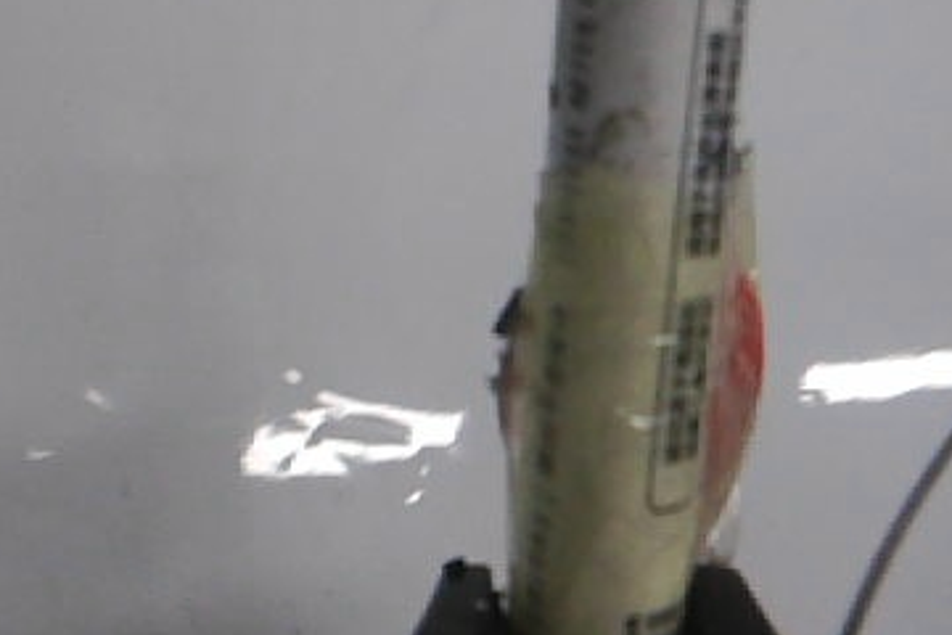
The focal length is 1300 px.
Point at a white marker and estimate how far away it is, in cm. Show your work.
Pixel: (620, 345)
Edges: (517, 328), (724, 351)
Apparent size = sqrt((724 - 517)^2 + (351 - 328)^2) = 208 px
Real size ≈ 1.5 cm
Distance = focal length * real size / apparent size = 1300 * 1.5 / 208 = 9.4 cm
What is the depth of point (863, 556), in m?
0.249
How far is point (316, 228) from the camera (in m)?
0.202
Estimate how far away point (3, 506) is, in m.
0.179
